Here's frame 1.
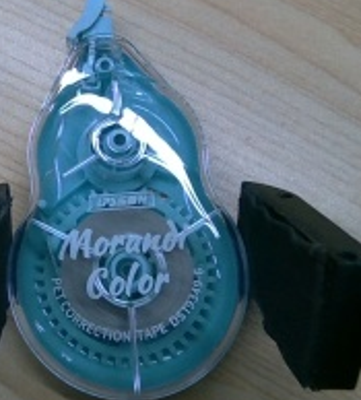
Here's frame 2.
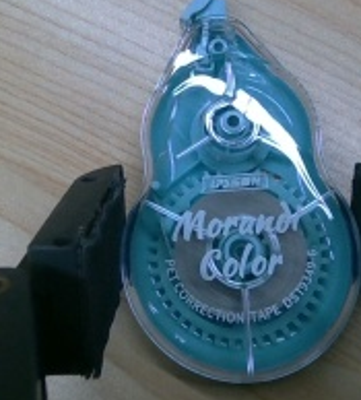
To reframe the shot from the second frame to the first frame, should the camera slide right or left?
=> Right.
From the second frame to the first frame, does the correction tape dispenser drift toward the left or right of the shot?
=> Left.
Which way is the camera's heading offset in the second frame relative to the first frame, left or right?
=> Left.
